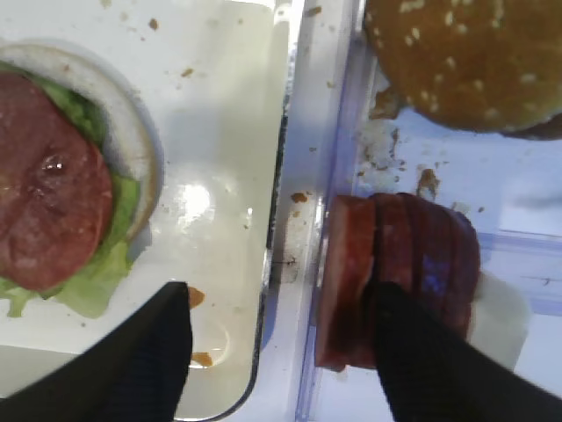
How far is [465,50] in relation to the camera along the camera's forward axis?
100 millimetres

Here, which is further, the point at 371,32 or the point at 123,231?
the point at 123,231

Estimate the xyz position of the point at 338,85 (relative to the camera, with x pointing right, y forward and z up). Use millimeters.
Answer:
(23, 175, 46)

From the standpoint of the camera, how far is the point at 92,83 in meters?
0.162

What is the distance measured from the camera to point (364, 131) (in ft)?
0.586

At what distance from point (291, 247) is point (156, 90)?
8.8 centimetres

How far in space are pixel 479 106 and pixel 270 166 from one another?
3.63 inches

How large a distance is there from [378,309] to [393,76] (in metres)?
0.067

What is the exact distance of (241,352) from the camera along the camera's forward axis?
0.667 ft

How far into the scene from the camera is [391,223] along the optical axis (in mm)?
137

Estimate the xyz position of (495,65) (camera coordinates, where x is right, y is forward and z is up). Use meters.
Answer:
(0.048, 0.097, 0.030)

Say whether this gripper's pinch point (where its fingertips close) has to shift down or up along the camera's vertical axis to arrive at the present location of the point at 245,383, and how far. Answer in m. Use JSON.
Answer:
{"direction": "down", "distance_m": 0.047}

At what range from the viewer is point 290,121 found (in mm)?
180

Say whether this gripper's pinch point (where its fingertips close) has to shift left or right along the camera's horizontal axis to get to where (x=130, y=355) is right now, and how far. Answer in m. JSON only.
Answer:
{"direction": "left", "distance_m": 0.029}

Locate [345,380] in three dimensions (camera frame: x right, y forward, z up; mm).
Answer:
(31, 214, -90)

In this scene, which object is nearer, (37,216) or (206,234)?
(37,216)

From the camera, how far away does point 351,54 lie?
0.172m

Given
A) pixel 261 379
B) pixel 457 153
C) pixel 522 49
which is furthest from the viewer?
pixel 261 379

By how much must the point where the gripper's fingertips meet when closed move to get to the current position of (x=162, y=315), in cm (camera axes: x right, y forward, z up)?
(-2.7, -2.2, 0.7)

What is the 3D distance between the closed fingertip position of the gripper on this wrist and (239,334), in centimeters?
9.3

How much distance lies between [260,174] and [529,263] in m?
0.127

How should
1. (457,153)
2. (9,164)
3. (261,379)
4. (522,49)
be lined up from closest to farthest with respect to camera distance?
(522,49), (9,164), (457,153), (261,379)

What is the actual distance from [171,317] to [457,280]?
0.089 meters

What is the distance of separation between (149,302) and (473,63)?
0.095 metres

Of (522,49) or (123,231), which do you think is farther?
(123,231)

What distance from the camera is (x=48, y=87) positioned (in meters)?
0.155

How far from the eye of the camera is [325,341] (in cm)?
13.8
